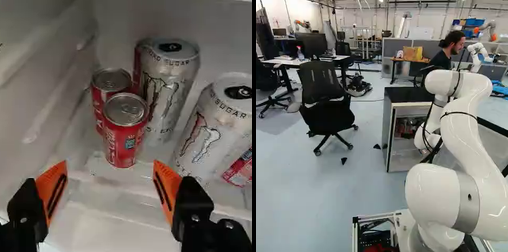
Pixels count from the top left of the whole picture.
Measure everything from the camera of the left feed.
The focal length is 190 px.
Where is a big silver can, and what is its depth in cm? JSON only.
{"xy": [229, 126], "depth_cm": 16.1}
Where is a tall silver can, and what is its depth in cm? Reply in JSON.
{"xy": [168, 77], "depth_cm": 21.4}
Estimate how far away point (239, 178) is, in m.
0.246
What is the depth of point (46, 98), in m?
0.260
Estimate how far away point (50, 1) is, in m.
0.224
